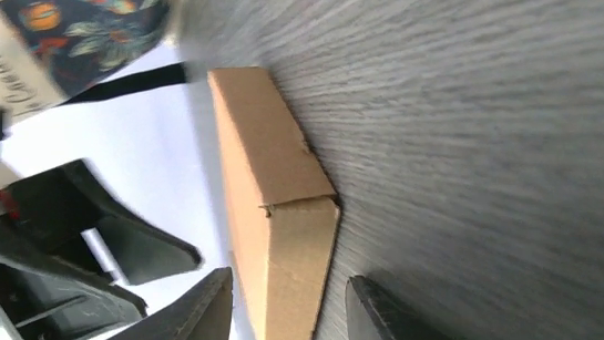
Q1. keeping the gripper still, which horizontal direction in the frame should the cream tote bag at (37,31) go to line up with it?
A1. right

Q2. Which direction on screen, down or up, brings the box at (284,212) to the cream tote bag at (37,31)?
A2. up

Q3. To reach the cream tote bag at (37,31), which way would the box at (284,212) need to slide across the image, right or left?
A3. left

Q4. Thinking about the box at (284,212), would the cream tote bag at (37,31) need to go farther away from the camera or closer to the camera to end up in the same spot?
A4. closer

